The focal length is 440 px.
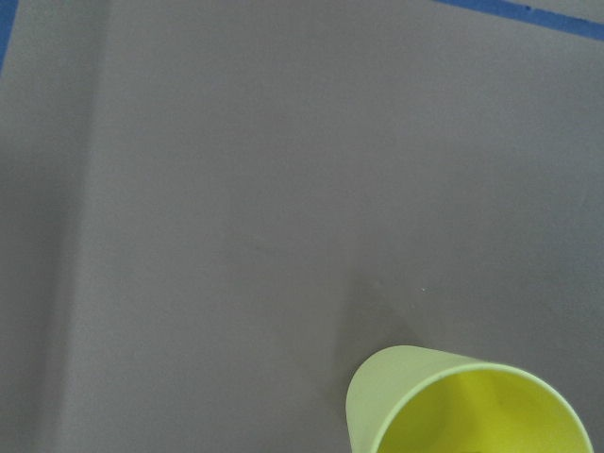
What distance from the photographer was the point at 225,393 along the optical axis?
0.21 meters

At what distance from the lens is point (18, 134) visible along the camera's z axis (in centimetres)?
20.9

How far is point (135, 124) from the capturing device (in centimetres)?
21.5

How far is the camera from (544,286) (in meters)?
0.23

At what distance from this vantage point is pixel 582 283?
0.23 meters

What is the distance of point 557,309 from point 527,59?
13.4cm

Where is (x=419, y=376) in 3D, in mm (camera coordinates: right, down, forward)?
(41, 51, 153)

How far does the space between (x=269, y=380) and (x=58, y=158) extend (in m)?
0.15

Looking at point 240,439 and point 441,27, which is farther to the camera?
point 441,27

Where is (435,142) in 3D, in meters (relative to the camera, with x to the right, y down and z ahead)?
(0.069, -0.045, 0.228)

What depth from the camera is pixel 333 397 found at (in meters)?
0.21

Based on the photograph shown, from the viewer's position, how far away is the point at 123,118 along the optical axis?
21.4 centimetres

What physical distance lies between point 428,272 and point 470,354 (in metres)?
0.05

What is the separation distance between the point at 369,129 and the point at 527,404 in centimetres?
14.1

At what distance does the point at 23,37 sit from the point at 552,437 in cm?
28.9

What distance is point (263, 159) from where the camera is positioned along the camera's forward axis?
22.0 centimetres

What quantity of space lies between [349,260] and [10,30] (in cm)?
20.1

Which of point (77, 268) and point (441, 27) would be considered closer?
point (77, 268)

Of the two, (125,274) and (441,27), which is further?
(441,27)

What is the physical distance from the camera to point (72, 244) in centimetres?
20.8

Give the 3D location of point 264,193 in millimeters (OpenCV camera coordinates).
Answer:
(-19, -18, 218)
